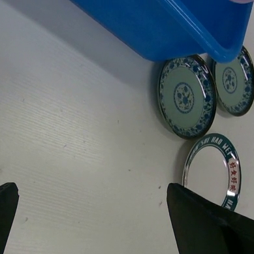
- how far till the fingertips are even with the teal plates @ x=186, y=96
- Still 27.9 centimetres.
- For alignment with the teal plates @ x=186, y=96, would you move the gripper left or right?
- Going by the photo, right.
